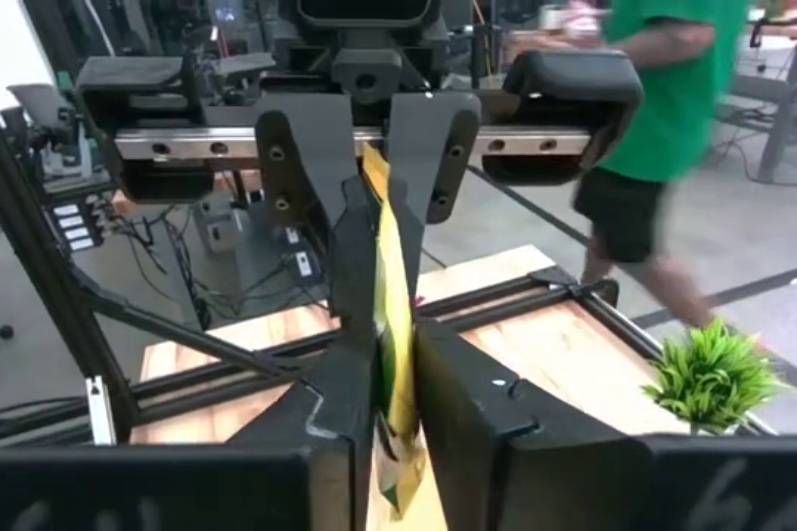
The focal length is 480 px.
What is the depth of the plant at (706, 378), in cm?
48.9
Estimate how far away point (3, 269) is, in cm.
304.7
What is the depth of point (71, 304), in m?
0.569
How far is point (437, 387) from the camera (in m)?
0.089
